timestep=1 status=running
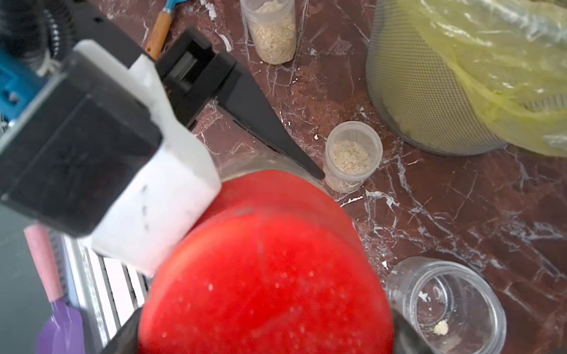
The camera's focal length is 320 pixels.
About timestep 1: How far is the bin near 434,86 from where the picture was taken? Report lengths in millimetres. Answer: 280 mm
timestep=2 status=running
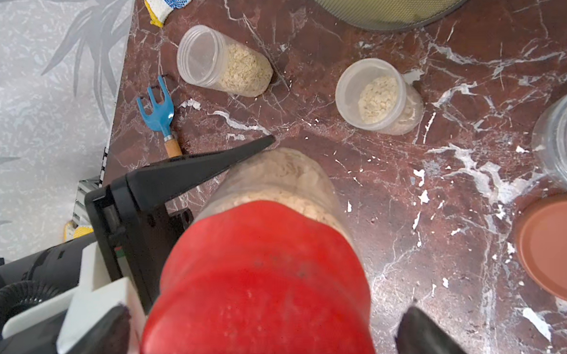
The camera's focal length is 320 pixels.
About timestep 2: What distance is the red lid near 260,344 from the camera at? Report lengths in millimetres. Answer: 80 mm
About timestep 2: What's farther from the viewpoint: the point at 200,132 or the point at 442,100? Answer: the point at 200,132
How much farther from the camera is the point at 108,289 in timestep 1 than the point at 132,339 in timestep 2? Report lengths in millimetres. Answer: 350 mm
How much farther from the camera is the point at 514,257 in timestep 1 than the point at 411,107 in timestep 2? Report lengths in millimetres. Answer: 107 mm
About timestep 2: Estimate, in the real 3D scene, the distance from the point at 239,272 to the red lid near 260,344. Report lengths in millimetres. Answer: 16 mm
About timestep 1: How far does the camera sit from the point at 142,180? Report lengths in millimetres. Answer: 70 mm
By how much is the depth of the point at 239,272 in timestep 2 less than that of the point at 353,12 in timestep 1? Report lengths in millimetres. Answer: 393 mm
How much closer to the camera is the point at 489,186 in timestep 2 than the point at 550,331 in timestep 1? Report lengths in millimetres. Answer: 61 mm
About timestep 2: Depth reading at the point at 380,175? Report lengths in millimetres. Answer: 384 mm
